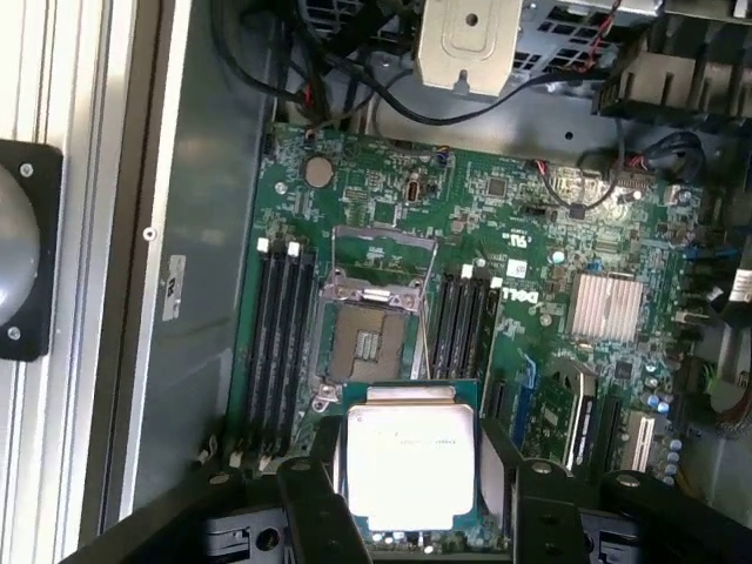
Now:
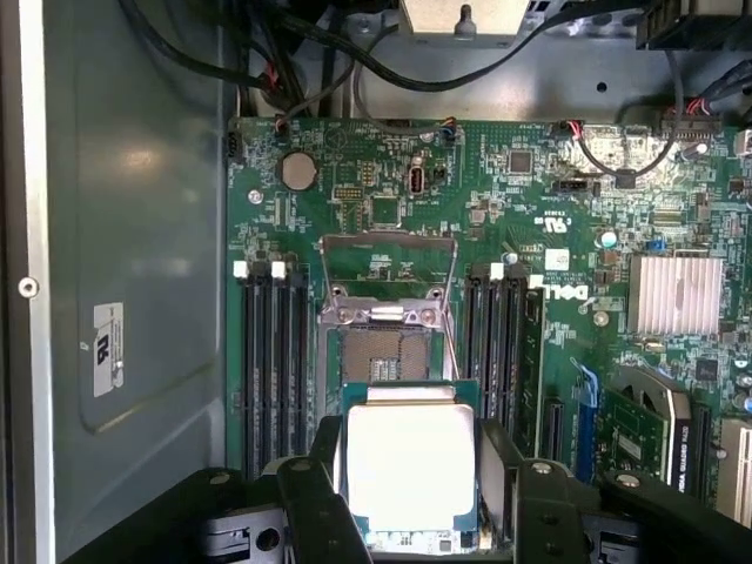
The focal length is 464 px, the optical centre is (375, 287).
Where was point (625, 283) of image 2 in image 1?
[567, 294]
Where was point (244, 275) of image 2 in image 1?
[265, 250]
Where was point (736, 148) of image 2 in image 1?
[665, 198]
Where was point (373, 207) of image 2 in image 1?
[375, 208]
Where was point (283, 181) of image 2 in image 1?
[305, 178]
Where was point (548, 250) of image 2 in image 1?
[510, 260]
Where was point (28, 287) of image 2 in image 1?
[149, 233]
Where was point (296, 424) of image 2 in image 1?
[291, 377]
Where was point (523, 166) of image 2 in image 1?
[498, 190]
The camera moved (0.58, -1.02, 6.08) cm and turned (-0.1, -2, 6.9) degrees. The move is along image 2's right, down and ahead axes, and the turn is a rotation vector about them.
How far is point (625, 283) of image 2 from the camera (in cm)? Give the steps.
Same point in image 1: (567, 294)
Lens distortion: small
Without the rotation = (567, 294) rotated by (0.1, 2, -6.9) degrees = (586, 269)
Shift in x = 586 - 625 = -39 px
Pixels from centre = 586 - 375 = 211 px
Depth = (focal length * move right - pixels from centre * move ahead) / shift = (464 * 0.58 - 211 * 6.08) / (-39) = (269.12 - 1282.88) / (-39) = -1013.76 / (-39) = 26.0 cm
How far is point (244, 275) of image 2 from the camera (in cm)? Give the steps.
Same point in image 1: (265, 250)
Lens distortion: small
Without the rotation = (265, 250) rotated by (0.1, 2, -6.9) degrees = (278, 262)
Shift in x = 278 - 244 = 34 px
Pixels from centre = 278 - 375 = -97 px
Depth = (focal length * move right - pixels from centre * move ahead) / shift = (464 * 0.58 - (-97) * 6.08) / 34 = (269.12 - (-589.76)) / 34 = 858.88 / 34 = 25.3 cm
